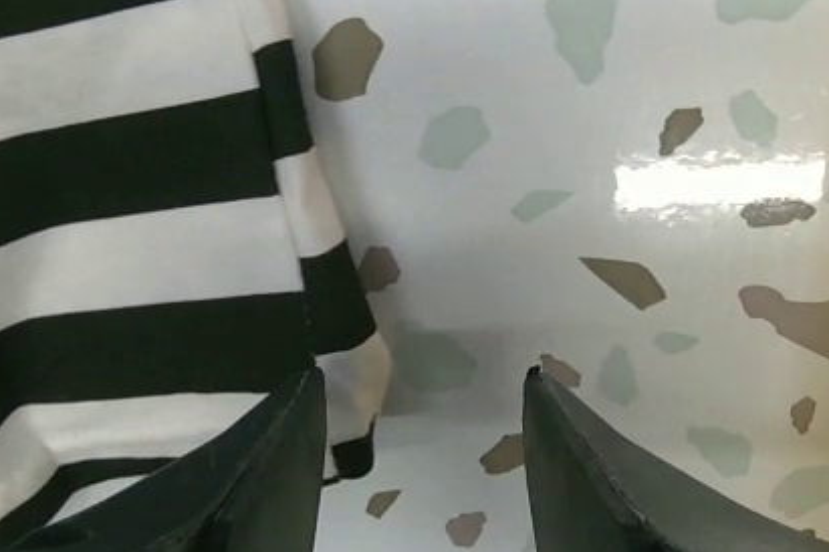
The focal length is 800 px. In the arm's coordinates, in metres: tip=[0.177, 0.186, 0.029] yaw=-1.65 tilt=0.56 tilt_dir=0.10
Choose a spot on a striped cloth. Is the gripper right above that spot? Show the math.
Striped cloth: pixel (57, 244)
Where the gripper would land: (434, 350)
Offset right in the picture ≈ -0.081 m
Offset up in the picture ≈ 0.022 m
Picture right, in the arm's axes = (cos(yaw), sin(yaw)) = (cos(-1.65), sin(-1.65)) = (-0.079, -0.997)
Picture up, in the arm's axes = (-sin(yaw), cos(yaw)) = (0.997, -0.079)
Move = offset right × picture right + offset up × picture up = -0.081 × (-0.079, -0.997) + 0.022 × (0.997, -0.079) = (0.028, 0.079) m
Target = tip + move = (0.177, 0.186) + (0.028, 0.079) = (0.205, 0.265) m
Distance to move = √(0.028² + 0.079²) = 0.084 m
Lined up (within 0.02 m)? 0.084 ≥ 0.02, so no
